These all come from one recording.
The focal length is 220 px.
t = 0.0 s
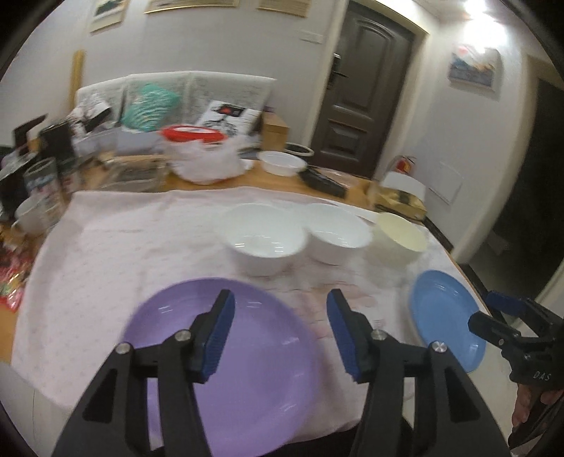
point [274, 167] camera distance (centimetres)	57.6
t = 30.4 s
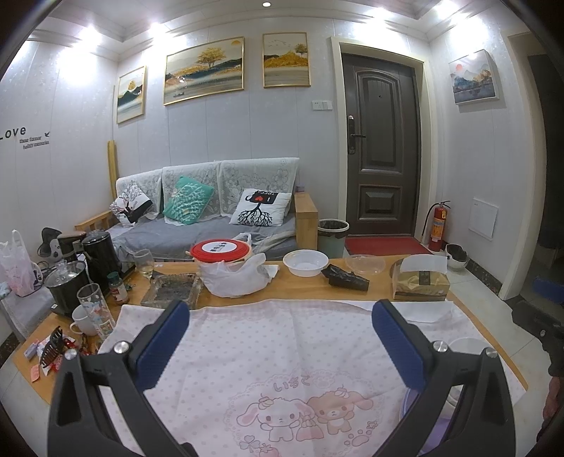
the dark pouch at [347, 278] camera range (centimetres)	57.0
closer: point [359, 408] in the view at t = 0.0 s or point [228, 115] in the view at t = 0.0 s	point [359, 408] in the view at t = 0.0 s
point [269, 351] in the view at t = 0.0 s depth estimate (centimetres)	20.7
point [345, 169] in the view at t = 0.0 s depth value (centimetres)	220.4
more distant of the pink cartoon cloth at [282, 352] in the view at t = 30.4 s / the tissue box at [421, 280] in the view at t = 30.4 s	tissue box
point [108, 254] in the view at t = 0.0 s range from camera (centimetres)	25.1
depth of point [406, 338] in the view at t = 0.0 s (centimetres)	24.5
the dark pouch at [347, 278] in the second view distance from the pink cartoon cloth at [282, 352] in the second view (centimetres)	28.6
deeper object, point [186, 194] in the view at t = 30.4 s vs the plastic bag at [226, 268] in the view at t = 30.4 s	point [186, 194] in the view at t = 30.4 s
